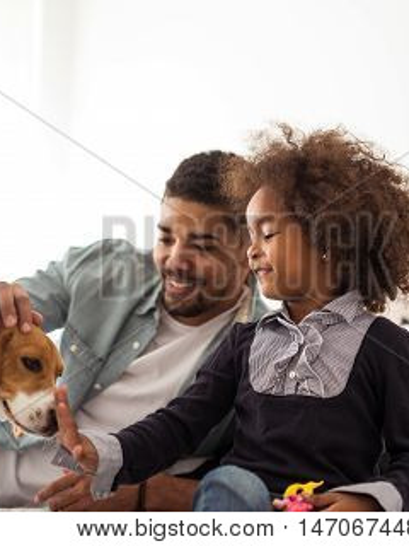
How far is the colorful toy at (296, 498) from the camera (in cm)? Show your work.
Edges: (275, 504), (323, 483)
True size ≈ 4.6 cm
Apparent size = sqrt((323 - 275)^2 + (504 - 483)^2) = 52 px
Focal length ≈ 710 px
Depth = focal length * true size / apparent size = 710 * 4.6 / 52 = 62.8 cm
